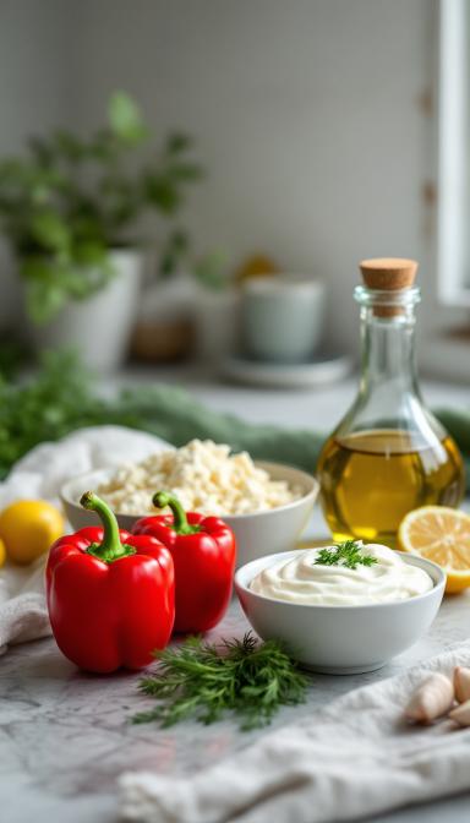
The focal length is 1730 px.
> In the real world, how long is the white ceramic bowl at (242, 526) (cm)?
approx. 17.5 cm
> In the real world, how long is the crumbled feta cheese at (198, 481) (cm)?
approx. 14.3 cm
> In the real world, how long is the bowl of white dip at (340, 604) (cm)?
approx. 12.3 cm
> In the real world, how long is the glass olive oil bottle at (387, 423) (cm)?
approx. 20.6 cm
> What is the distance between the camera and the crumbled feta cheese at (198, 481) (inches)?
approx. 48.6 in
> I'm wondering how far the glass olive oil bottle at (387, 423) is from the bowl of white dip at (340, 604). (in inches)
approx. 9.7 in
